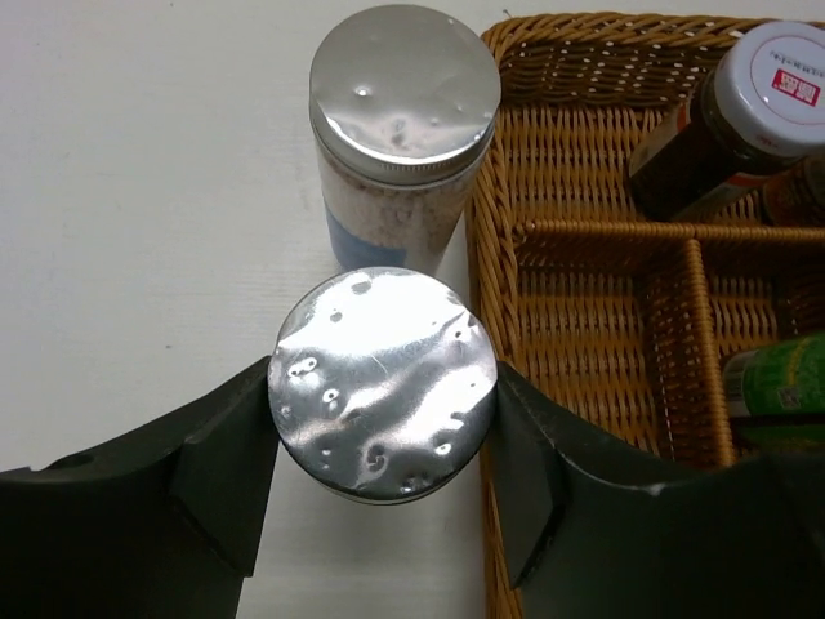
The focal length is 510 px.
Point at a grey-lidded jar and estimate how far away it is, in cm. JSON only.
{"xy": [405, 84], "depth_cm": 14.6}
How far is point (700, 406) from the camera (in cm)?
23.3
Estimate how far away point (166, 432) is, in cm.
8.9
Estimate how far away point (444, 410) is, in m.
0.119
